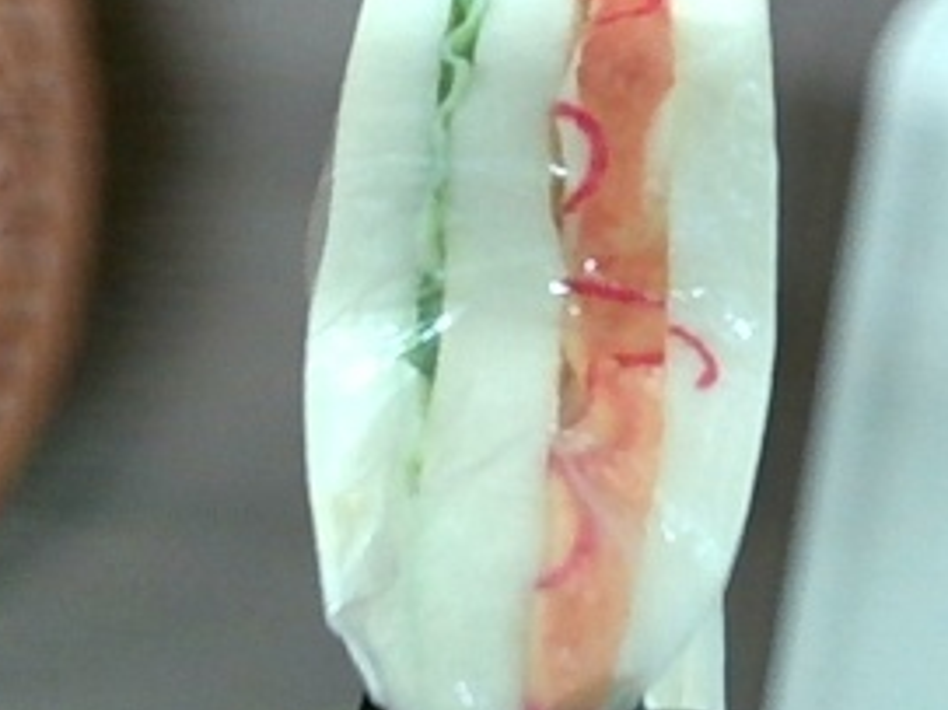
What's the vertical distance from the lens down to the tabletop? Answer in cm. The camera is at 29.7 centimetres.
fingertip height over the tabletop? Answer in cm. I'd estimate 15.2 centimetres.
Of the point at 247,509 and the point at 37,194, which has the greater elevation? The point at 37,194 is higher.
